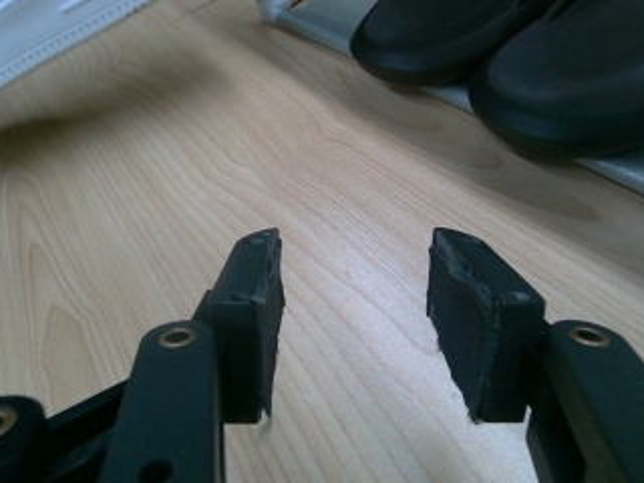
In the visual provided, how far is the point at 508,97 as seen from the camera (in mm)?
192

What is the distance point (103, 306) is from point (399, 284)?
0.150 meters

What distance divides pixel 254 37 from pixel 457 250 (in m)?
0.328

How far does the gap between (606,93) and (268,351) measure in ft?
0.591

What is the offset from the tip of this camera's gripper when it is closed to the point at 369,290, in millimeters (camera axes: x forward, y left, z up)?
(79, -12, -15)

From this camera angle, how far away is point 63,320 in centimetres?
22.4

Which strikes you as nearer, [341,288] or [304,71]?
[341,288]

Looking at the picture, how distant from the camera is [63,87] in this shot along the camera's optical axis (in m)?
0.391

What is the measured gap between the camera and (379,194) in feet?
0.734

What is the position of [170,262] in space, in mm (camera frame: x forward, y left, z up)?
(230, 80, -11)

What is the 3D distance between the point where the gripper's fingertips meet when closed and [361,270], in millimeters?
87

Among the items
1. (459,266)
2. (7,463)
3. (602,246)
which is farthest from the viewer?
(602,246)

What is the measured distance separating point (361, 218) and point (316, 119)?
88mm

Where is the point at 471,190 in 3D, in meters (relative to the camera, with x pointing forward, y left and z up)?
(0.211, -0.072, 0.025)

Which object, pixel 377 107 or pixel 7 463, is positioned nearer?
pixel 7 463

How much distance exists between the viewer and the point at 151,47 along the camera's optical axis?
39.5 cm

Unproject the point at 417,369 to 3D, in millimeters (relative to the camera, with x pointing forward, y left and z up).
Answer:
(167, -36, -49)

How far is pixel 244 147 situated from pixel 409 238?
127mm

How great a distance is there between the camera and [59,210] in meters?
0.282

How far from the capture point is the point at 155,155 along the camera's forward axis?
0.291 metres

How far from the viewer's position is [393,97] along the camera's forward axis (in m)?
0.268

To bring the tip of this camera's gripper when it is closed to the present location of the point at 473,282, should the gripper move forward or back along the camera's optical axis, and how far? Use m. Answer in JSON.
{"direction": "back", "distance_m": 0.033}

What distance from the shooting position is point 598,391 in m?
0.057

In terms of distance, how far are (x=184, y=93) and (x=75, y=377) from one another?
219 mm

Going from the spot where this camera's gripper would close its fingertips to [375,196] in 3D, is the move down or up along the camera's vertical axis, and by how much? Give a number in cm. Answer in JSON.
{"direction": "up", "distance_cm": 3.0}

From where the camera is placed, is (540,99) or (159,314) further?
(159,314)

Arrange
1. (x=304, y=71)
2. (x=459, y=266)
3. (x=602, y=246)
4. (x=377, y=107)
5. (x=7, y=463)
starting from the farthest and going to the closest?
(x=304, y=71)
(x=377, y=107)
(x=602, y=246)
(x=459, y=266)
(x=7, y=463)
